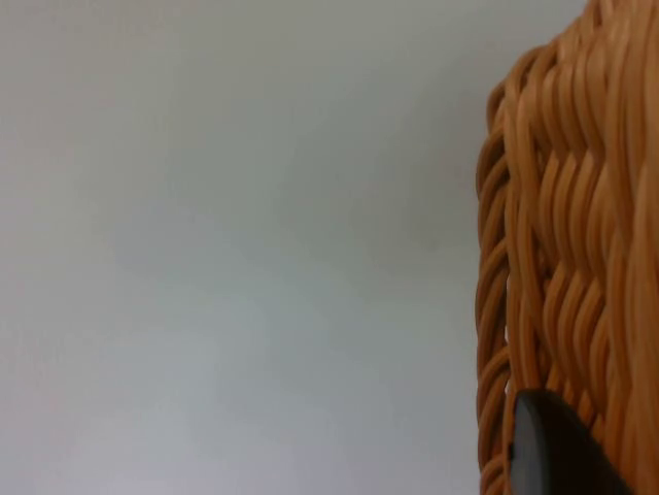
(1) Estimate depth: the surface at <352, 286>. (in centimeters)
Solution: The surface at <352, 286> sits about 31.7 cm away.
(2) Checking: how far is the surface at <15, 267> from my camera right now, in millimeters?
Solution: 247 mm or so.
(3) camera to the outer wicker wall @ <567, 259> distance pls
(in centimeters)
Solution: Around 13.8 cm.
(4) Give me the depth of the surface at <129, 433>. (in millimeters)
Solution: Roughly 270 mm from the viewpoint.
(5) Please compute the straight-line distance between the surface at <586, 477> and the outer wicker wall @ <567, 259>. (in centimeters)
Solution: Around 4.7 cm.
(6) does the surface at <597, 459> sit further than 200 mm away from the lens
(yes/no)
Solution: No
